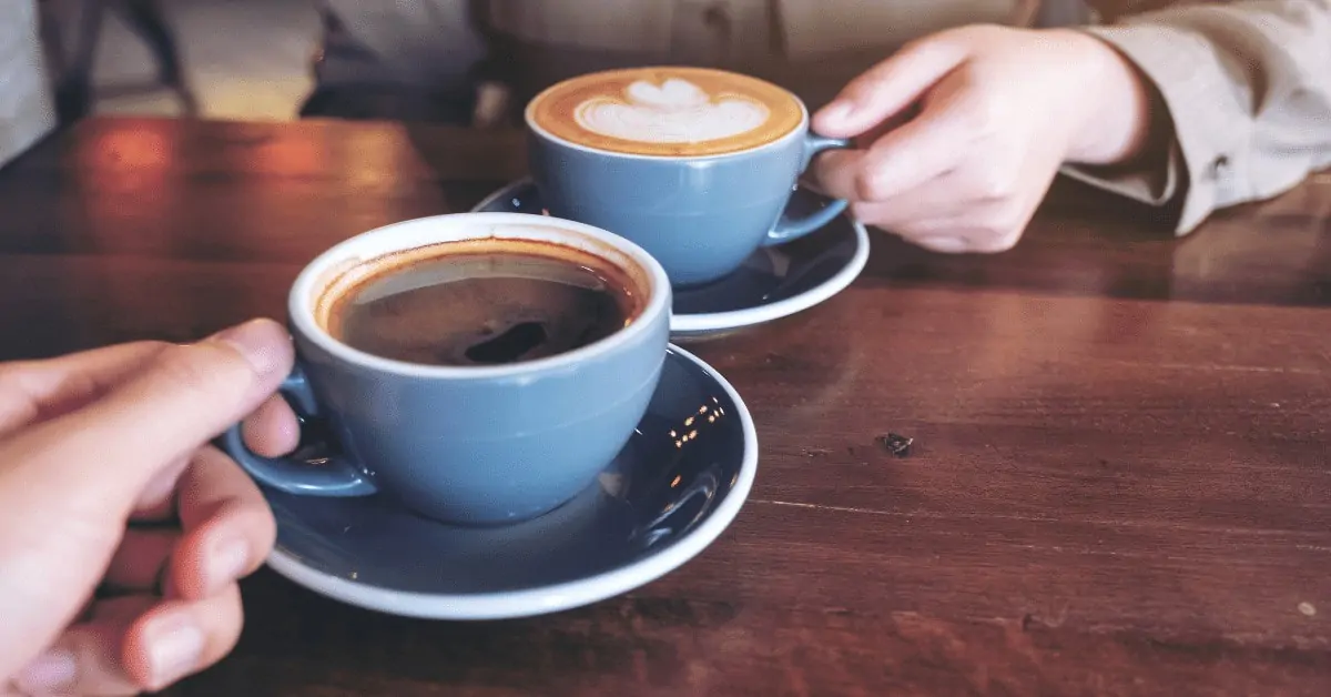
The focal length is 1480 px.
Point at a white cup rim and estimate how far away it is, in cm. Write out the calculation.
Location: (477, 231)
Endpoints: (287, 294), (668, 279)
Apparent span = √((668 − 287)² + (294 − 279)²) = 381 px
True span ≈ 11.0 cm
Distance = focal length × true span / apparent span = 1480 × 11.0 / 381 = 42.7 cm
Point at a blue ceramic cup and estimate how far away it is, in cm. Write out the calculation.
Location: (466, 405)
Endpoints: (222, 442), (661, 353)
Apparent span = √((661 − 222)² + (442 − 353)²) = 448 px
True span ≈ 11.5 cm
Distance = focal length × true span / apparent span = 1480 × 11.5 / 448 = 38.0 cm
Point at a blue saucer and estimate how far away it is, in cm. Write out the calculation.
Location: (551, 546)
Endpoints: (275, 571), (754, 463)
Apparent span = √((754 − 275)² + (571 − 463)²) = 491 px
True span ≈ 13.1 cm
Distance = focal length × true span / apparent span = 1480 × 13.1 / 491 = 39.5 cm
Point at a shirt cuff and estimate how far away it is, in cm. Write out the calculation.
Location: (1186, 120)
Endpoints: (1159, 24), (1194, 226)
Apparent span = √((1194 − 1159)² + (226 − 24)²) = 205 px
True span ≈ 8.7 cm
Distance = focal length × true span / apparent span = 1480 × 8.7 / 205 = 62.8 cm
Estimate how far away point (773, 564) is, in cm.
39.6
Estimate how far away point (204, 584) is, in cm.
34.3
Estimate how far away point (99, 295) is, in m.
0.525
